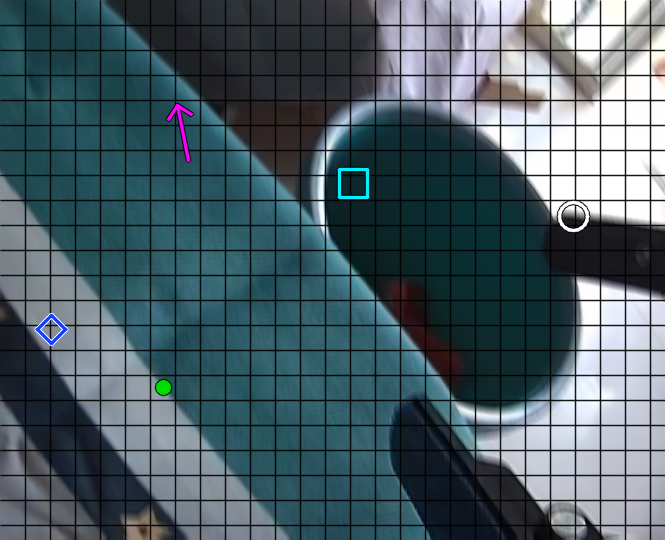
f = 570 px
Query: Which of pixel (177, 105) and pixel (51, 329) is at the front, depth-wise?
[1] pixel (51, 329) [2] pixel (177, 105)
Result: [1]
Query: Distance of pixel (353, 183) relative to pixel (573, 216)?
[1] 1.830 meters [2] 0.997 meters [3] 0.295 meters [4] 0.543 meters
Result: [3]
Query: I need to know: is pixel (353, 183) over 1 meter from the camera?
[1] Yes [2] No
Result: [2]
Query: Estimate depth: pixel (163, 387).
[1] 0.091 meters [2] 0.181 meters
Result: [2]
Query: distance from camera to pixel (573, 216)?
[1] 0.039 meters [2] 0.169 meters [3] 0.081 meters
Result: [2]
